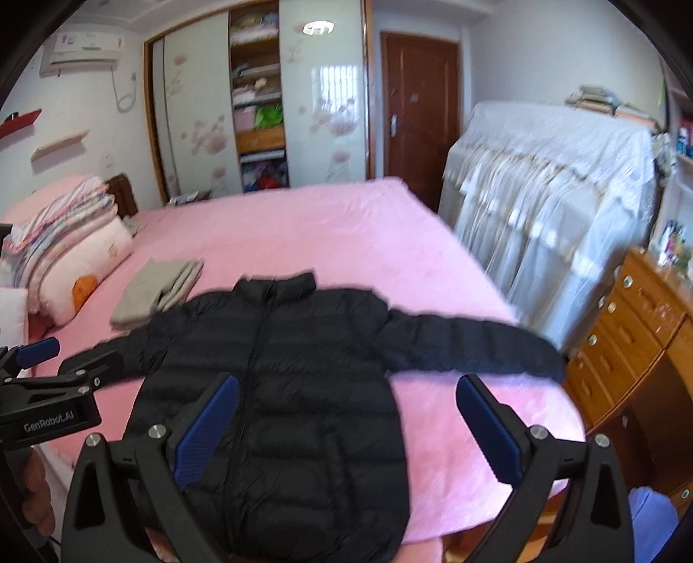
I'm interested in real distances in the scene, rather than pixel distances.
Prompt: What is the direct line distance between the spot at pixel (305, 364) and the spot at pixel (297, 151)?
Response: 2.1 meters

Prompt: What is the direct line distance between the spot at pixel (198, 146) and the spot at pixel (250, 134)?
Response: 0.5 meters

Prompt: What is the direct line distance between the spot at pixel (354, 449) and the spot at pixel (291, 265)?
Response: 0.6 meters

Prompt: Would the spot at pixel (305, 364) be farther from the viewpoint than the spot at pixel (291, 265)? Yes or no?
Response: no

Prompt: How far does the spot at pixel (423, 101) lie from the point of view of this shot?
Response: 2.1 meters

Prompt: Which of the spot at pixel (198, 146) and the spot at pixel (354, 449) is at the front, depth-wise?
Response: the spot at pixel (354, 449)

Prompt: How far into the scene is the spot at pixel (250, 134), counting from the camera?
Response: 1.9 meters

